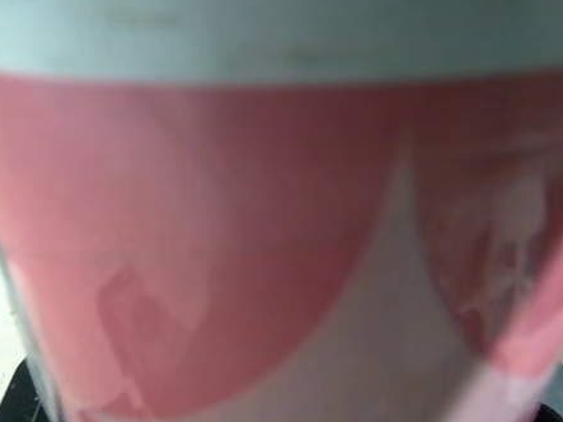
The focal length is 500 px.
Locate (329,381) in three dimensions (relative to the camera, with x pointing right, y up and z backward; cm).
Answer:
(0.8, -2.7, -8.0)

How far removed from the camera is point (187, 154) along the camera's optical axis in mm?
101

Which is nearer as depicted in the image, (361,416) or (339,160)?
(361,416)

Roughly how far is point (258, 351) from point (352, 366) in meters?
0.015

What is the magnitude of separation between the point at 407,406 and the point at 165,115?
7.2 centimetres

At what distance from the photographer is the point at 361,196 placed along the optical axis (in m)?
0.100

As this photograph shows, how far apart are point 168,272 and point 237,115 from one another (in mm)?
36

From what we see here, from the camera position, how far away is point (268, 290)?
0.292ft

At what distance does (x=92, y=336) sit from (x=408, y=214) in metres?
0.066

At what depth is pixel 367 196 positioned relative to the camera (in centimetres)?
10.0

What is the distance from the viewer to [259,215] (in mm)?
96

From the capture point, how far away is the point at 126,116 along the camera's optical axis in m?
0.106

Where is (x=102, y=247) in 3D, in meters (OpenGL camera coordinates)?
(-0.036, -0.007, -0.099)

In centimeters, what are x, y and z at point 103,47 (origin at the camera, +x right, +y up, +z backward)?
(-4.1, 3.8, -11.2)

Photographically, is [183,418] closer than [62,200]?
Yes

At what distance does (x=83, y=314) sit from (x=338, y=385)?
50 millimetres

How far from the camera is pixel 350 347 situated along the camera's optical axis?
0.085 meters

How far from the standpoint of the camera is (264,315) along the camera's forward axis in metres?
0.086

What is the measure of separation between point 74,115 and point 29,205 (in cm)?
2.3

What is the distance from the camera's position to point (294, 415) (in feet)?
0.251
